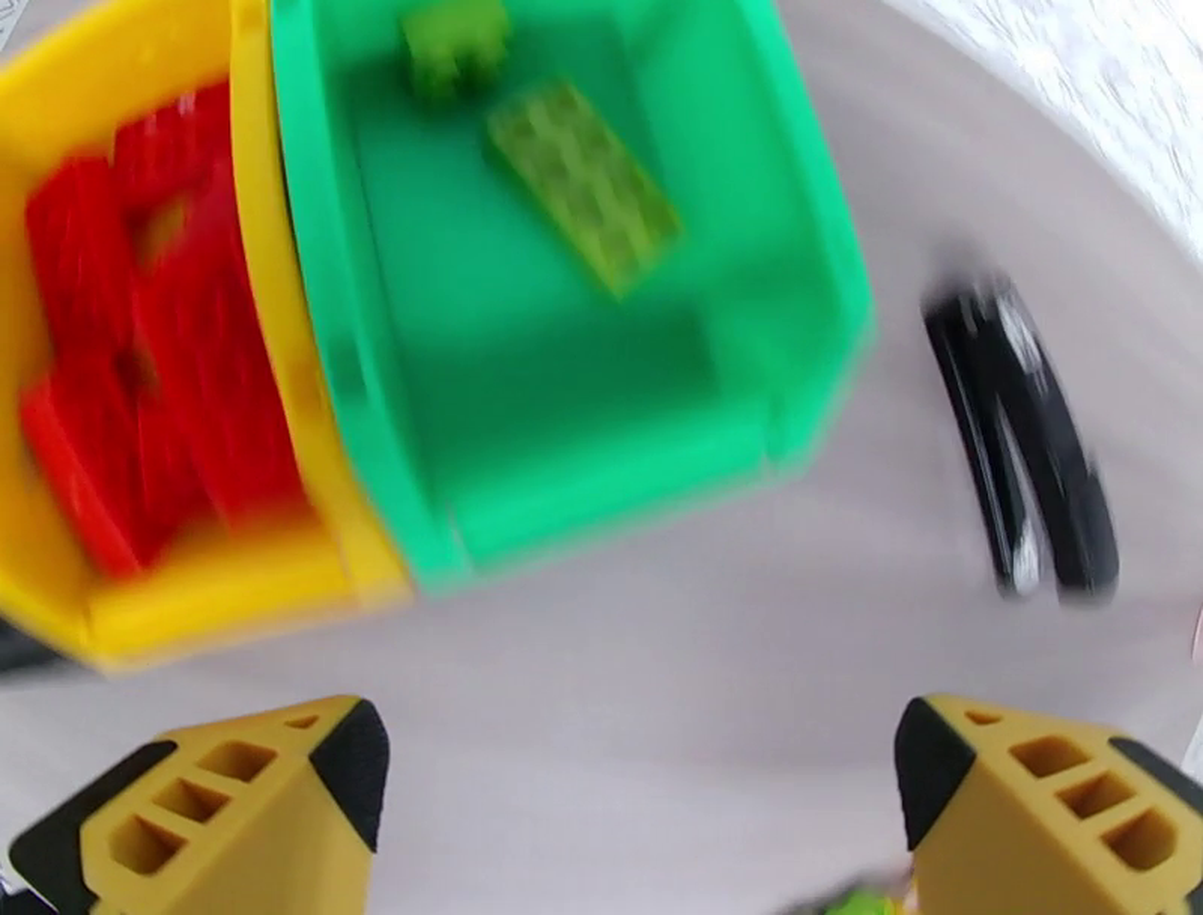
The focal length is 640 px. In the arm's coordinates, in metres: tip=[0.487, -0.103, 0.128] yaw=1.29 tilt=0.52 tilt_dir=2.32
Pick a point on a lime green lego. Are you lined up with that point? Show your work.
Lime green lego: pixel (566, 154)
Going straight down, the gripper lands at: (520, 587)
Offset right in the image ≈ 0.009 m
Offset up in the image ≈ 0.135 m
Image right, in the arm's axes = (cos(yaw), sin(yaw)) = (cos(1.29), sin(1.29)) = (0.277, 0.961)
Image up, in the arm's axes = (-sin(yaw), cos(yaw)) = (-0.961, 0.277)
Move = offset right * image right + offset up * image up = 0.009 * (0.277, 0.961) + 0.135 * (-0.961, 0.277) = (-0.127, 0.046) m
Goal = tip + move = (0.487, -0.103) + (-0.127, 0.046) = (0.360, -0.057) m
Distance to move = sqrt((-0.127)^2 + 0.046^2) = 0.135 m
Lined up (within 0.02 m)? 0.135 >= 0.02, so no
